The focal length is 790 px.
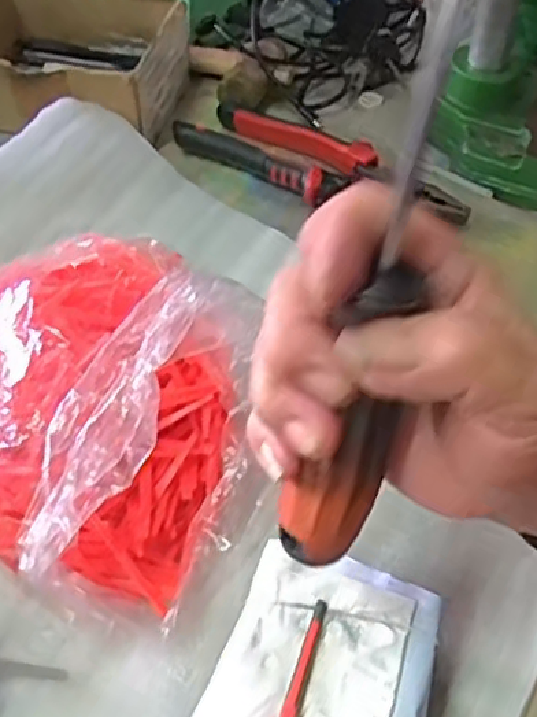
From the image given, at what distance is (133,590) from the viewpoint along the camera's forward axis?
35.5cm

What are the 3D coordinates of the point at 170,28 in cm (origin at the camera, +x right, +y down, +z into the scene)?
(-7.5, -25.5, 60.9)

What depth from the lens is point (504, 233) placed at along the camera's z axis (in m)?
0.548

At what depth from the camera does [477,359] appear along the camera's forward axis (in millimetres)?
185

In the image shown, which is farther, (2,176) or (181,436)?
(2,176)

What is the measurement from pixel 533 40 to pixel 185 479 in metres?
0.558

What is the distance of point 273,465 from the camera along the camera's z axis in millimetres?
230

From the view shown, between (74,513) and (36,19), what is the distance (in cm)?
50.6

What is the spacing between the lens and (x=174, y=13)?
61.1 cm

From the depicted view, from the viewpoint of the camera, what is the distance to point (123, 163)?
0.551m

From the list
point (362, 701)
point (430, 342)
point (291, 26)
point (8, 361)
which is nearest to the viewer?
point (430, 342)

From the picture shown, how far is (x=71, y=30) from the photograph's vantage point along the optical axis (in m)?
0.664

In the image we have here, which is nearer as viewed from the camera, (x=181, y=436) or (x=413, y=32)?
(x=181, y=436)

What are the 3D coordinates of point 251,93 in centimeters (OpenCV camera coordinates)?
(-1.3, -20.7, 61.6)

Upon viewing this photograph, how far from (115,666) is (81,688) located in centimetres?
1.7

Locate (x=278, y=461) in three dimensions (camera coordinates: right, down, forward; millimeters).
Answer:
(3, 30, 229)

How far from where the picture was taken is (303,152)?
59.9 centimetres

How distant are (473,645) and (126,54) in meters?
0.530

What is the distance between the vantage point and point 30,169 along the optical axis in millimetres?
519

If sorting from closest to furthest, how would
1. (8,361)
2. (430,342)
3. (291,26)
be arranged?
(430,342)
(8,361)
(291,26)

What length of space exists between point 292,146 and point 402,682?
0.415 metres

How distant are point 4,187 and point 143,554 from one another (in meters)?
0.271

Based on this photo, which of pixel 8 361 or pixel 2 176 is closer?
pixel 8 361
